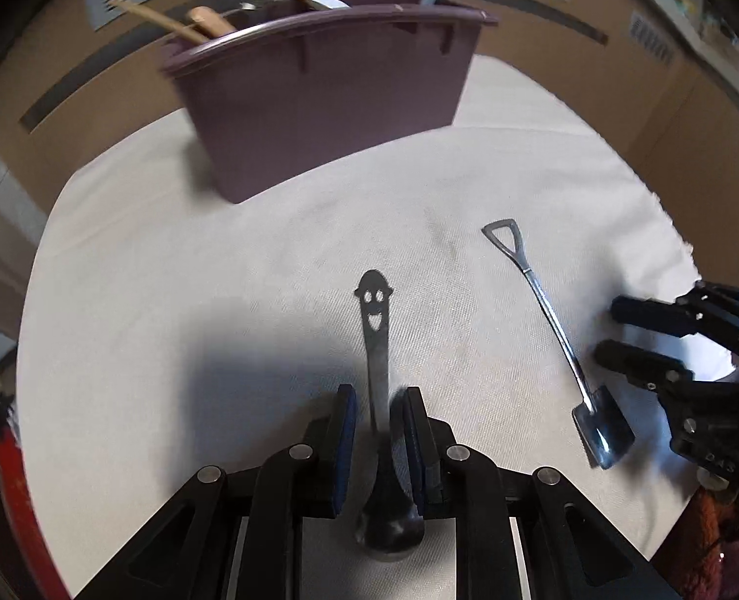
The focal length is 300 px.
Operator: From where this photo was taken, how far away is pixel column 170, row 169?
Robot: approx. 7.3 in
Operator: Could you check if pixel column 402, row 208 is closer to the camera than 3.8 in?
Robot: no
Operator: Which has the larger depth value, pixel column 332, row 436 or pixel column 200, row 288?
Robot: pixel column 200, row 288
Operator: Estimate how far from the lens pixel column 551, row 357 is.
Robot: approx. 5.2 in
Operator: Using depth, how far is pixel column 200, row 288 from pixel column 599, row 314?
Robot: approx. 9.0 in
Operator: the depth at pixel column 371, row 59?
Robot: approx. 4.9 in
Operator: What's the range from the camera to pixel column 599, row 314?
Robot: approx. 5.6 in
